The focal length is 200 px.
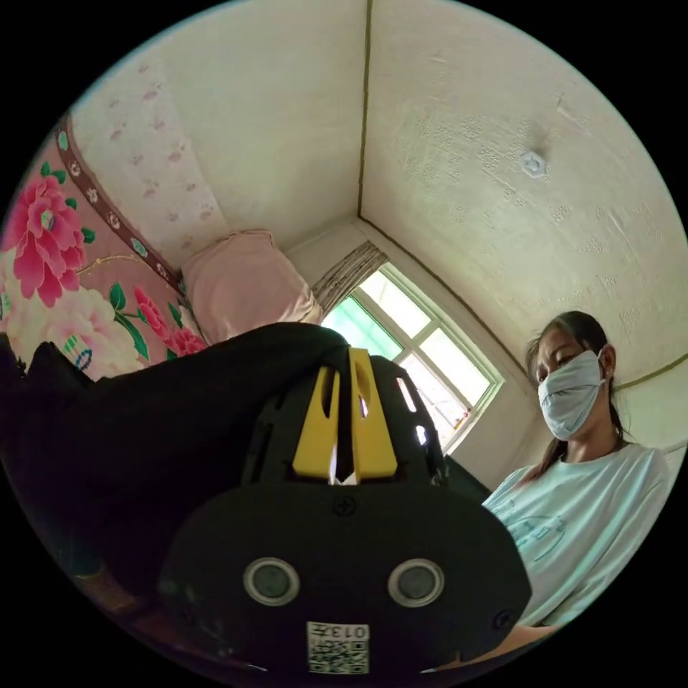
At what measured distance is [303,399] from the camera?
8.6 centimetres

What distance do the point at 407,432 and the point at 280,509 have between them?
0.173 ft

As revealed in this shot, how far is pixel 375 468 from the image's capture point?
6.2cm

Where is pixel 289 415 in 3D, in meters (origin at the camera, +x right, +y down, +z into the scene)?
(-0.025, 0.027, 0.079)

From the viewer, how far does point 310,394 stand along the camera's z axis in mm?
89

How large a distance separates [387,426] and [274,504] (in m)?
0.050

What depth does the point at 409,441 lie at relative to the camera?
2.76 inches

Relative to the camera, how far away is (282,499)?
0.154ft

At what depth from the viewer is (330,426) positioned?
7.6 centimetres

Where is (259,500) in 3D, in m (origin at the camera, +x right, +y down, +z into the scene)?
(-0.026, 0.044, 0.046)

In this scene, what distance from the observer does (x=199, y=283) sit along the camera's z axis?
1359 millimetres

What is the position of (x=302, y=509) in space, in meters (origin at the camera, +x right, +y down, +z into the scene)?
(-0.013, 0.044, 0.045)

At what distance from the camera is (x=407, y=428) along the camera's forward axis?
2.94 inches

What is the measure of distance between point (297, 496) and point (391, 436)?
40mm

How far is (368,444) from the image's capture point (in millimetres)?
70
